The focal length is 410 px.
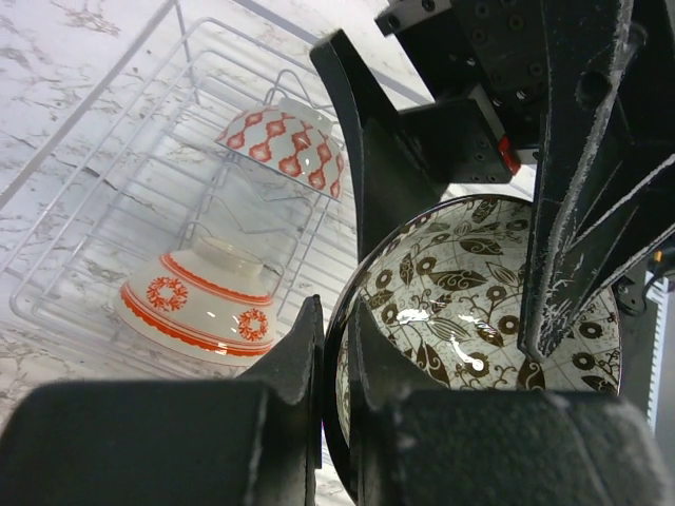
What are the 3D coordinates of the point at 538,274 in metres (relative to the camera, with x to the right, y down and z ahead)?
(0.059, 0.006, 0.125)

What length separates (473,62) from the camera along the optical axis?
0.169 meters

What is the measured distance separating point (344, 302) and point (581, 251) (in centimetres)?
7.5

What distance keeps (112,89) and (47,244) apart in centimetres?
16.8

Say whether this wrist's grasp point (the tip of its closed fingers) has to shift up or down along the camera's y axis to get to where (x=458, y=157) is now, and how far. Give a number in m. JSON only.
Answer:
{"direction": "up", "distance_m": 0.067}

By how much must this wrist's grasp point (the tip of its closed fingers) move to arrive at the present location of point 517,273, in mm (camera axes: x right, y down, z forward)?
(70, -11, 14)

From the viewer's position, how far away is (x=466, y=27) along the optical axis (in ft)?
0.478

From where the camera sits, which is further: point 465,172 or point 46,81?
point 46,81

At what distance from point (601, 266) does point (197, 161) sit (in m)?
0.370

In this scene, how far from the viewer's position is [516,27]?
136 mm

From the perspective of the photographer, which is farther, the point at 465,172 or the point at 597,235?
the point at 465,172

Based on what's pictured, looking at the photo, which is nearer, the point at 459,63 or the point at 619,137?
the point at 619,137

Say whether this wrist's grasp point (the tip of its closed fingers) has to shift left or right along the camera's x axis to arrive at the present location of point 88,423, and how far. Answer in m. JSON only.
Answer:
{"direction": "left", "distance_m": 0.019}

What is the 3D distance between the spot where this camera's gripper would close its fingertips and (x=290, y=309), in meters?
0.250

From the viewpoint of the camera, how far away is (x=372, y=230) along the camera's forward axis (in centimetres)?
19.8

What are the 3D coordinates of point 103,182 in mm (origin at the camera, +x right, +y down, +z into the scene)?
(-220, -66, 376)

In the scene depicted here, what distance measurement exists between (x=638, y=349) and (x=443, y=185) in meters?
0.438

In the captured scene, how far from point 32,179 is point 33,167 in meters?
0.016

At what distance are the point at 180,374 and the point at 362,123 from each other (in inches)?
10.57

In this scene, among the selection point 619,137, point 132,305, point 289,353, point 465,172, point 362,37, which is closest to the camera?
point 289,353

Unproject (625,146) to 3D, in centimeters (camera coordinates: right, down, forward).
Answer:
(9.1, -3.5, 13.2)

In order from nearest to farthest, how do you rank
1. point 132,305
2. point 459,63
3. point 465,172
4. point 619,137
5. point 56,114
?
point 619,137
point 459,63
point 465,172
point 132,305
point 56,114

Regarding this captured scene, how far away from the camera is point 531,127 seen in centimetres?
17.9

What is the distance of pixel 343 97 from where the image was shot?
0.624ft

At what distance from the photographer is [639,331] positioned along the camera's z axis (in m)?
0.507

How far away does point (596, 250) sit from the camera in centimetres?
13.2

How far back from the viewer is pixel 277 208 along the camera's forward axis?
41.9 centimetres
